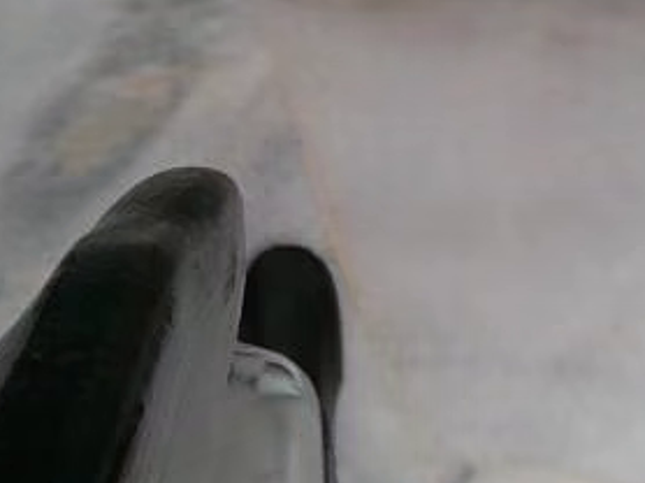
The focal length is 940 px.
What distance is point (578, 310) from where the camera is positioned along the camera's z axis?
2.149 ft

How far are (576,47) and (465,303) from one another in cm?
19.7

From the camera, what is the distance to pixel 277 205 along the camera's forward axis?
2.190 feet

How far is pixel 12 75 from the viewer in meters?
0.678

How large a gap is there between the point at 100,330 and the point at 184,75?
62.2cm

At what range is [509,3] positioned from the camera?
655 mm

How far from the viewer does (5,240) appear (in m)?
0.681

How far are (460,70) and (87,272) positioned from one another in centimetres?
60.9

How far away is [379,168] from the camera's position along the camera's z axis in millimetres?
662

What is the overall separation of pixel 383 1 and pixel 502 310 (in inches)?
9.19

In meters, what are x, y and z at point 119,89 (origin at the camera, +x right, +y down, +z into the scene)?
(-0.147, -0.110, 0.673)

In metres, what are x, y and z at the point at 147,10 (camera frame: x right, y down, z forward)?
(-0.127, -0.168, 0.670)

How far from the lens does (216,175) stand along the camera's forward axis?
0.102 metres

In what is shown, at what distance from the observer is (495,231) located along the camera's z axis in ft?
2.158

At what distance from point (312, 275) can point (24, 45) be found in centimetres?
26.9

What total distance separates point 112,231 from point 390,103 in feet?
1.951

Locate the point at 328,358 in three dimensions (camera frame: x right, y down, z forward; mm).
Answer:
(4, 78, 652)

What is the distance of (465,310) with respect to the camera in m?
0.660
